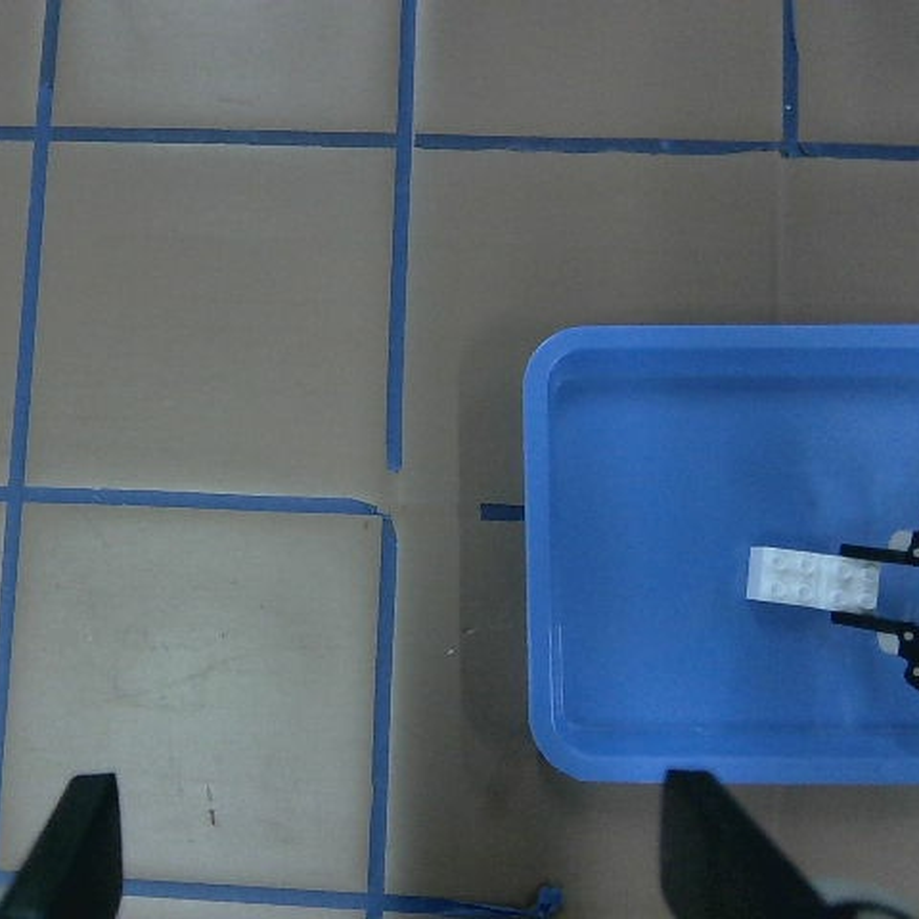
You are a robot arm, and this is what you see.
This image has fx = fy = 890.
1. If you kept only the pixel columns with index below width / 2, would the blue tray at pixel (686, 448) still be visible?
no
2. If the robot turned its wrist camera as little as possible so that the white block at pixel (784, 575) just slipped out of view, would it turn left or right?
left
